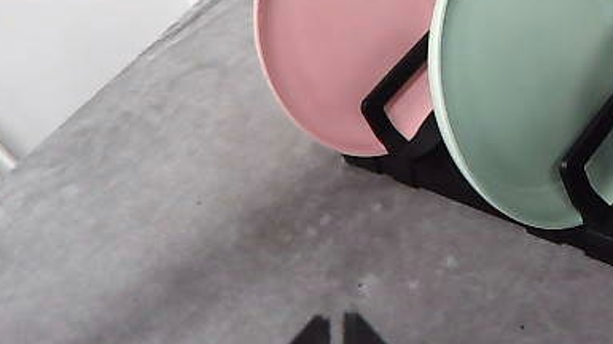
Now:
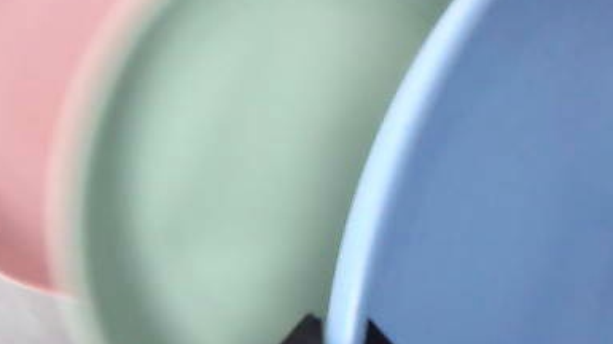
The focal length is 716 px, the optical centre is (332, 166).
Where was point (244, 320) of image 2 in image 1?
[482, 88]
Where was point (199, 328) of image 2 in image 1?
[465, 75]
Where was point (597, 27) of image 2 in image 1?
out of view
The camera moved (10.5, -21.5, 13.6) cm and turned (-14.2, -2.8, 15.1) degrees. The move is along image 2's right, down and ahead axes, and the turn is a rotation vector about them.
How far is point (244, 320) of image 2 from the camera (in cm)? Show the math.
Match in image 1: (482, 88)
Lens distortion: small
Corrected for the turn = (482, 88) rotated by (14.2, 2.8, -15.1) degrees = (478, -146)
Disparity in y = -146 - 320 = -466 px
Pixels from centre = -146 - 166 = -312 px
Depth = (focal length · move down - pixels from centre · move ahead) / disparity = (716 · (-21.5) - (-312) · 13.6) / (-466) = (-15394 - (-4243.2)) / (-466) = -11150.8 / (-466) = 23.9 cm
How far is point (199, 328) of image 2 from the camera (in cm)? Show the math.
Match in image 1: (465, 75)
Lens distortion: small
Corrected for the turn = (465, 75) rotated by (14.2, 2.8, -15.1) degrees = (457, -155)
Disparity in y = -155 - 328 = -483 px
Pixels from centre = -155 - 166 = -321 px
Depth = (focal length · move down - pixels from centre · move ahead) / disparity = (716 · (-21.5) - (-321) · 13.6) / (-483) = (-15394 - (-4365.6)) / (-483) = -11028.4 / (-483) = 22.8 cm
